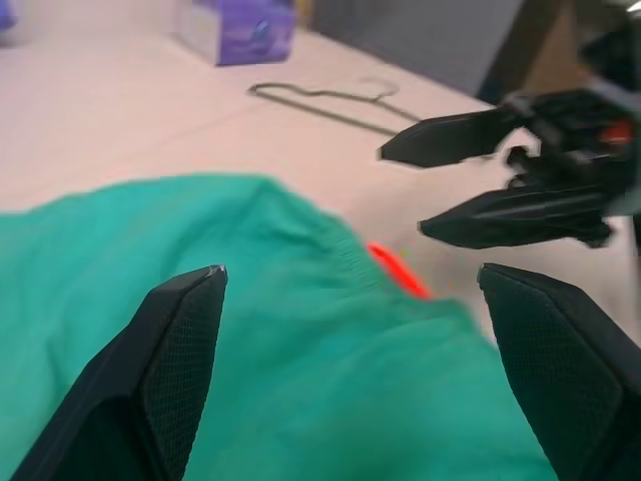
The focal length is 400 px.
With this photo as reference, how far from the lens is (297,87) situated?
47.0 cm

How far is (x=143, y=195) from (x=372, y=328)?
132 mm

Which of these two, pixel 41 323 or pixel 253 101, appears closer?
pixel 41 323

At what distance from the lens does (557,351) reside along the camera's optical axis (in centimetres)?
7.1

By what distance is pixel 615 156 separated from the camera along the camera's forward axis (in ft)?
0.506

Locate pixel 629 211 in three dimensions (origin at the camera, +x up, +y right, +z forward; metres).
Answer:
(0.013, 0.130, 0.161)

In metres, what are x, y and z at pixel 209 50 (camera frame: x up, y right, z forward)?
(0.232, -0.131, 0.473)

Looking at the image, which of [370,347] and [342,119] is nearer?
[370,347]

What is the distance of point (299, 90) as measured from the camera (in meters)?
0.466

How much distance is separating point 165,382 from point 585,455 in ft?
0.230

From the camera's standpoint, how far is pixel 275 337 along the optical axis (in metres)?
0.162

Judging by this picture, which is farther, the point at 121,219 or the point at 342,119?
the point at 342,119

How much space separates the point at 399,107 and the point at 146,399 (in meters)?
0.495

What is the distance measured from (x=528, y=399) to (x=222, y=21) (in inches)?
19.57

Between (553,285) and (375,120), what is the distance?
401mm

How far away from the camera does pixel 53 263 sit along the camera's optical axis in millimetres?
166

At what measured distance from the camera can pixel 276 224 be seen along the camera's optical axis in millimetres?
214

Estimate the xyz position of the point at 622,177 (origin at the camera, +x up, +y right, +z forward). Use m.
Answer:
(0.025, 0.121, 0.154)

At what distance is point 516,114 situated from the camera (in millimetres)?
200

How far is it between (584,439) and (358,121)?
0.410m

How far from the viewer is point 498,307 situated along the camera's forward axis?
0.095 m
